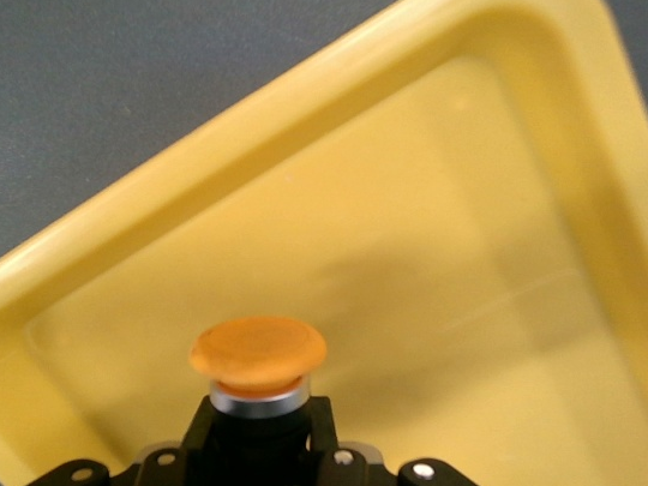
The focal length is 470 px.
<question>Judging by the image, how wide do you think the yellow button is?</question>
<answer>1.5 inches</answer>
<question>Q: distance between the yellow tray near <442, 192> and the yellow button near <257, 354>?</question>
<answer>3.9 inches</answer>
